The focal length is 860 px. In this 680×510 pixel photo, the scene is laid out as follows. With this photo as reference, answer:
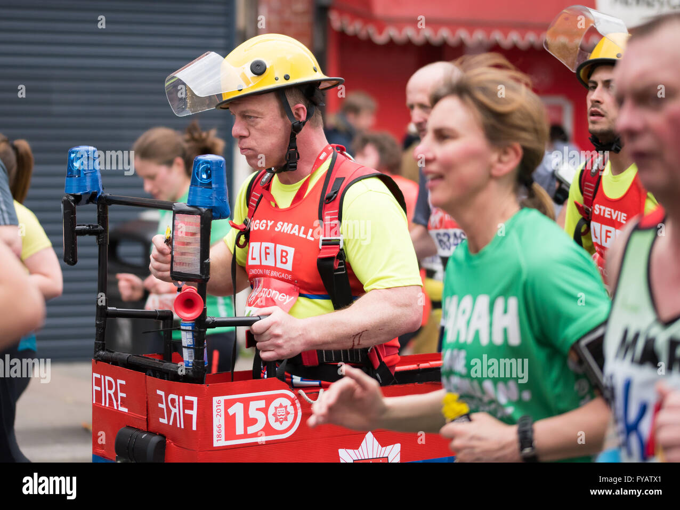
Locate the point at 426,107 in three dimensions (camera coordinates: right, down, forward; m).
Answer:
(0.55, -0.94, 5.46)

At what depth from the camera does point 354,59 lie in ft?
40.7

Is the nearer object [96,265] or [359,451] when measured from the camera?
[359,451]

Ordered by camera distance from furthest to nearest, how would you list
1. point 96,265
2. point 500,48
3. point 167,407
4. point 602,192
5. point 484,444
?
point 500,48 → point 96,265 → point 602,192 → point 167,407 → point 484,444

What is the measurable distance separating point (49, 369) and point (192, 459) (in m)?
7.26

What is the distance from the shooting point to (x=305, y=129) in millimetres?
3741

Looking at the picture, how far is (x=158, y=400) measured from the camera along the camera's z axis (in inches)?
128

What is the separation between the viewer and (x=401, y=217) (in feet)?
11.6

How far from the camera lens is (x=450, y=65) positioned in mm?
4096

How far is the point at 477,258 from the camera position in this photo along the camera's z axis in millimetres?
2411

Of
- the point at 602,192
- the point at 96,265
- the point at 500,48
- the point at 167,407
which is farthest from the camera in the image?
the point at 500,48

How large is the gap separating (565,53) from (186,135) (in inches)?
112

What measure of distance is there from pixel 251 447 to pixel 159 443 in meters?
0.35

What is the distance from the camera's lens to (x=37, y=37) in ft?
32.7

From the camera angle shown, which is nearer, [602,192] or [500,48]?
[602,192]

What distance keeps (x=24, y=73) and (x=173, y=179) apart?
4.89 metres

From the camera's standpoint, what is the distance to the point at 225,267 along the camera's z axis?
404 cm

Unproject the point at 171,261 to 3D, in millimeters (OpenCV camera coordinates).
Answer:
(-627, 24, 3197)

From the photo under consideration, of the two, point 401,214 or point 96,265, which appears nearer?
point 401,214

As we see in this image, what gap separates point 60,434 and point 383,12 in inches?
262

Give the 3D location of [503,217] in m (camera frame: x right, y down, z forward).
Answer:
(0.46, -0.11, 2.41)

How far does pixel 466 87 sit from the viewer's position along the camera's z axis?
2.42m

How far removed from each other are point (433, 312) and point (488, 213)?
14.7ft
